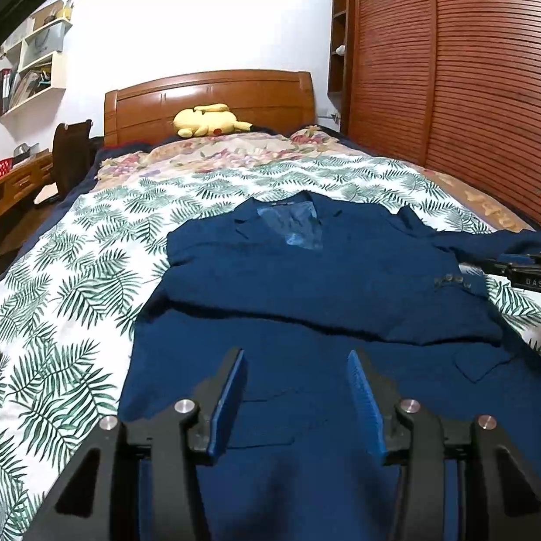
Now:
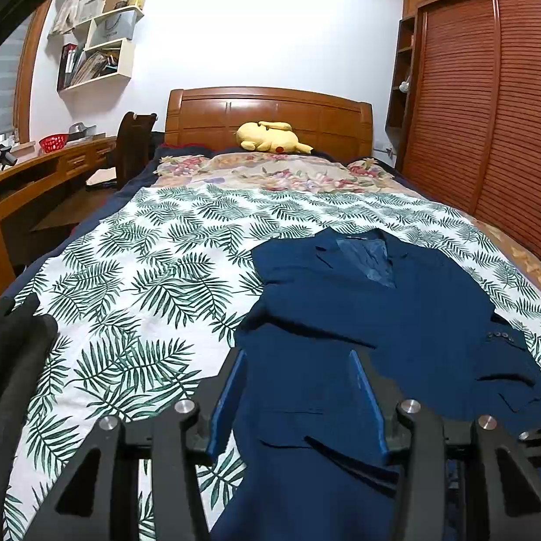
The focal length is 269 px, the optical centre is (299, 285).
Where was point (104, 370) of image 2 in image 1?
[31, 380]
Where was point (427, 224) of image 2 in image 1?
[368, 180]
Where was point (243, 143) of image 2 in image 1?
[180, 131]
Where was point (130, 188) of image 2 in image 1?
[70, 198]
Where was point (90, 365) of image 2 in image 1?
[20, 378]
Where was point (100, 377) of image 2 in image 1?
[28, 388]
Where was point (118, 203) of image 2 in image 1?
[57, 216]
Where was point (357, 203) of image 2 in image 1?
[291, 170]
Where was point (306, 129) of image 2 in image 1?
[246, 107]
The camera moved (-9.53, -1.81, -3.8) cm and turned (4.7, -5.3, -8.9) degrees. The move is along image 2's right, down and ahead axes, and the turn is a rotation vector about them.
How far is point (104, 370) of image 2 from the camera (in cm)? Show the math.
Match in image 1: (31, 380)
Lens distortion: too large to triangulate
Depth by eye ≈ 24.4 cm
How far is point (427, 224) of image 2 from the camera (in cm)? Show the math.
Match in image 1: (368, 180)
Lens distortion: too large to triangulate
Depth by eye ≈ 76.9 cm
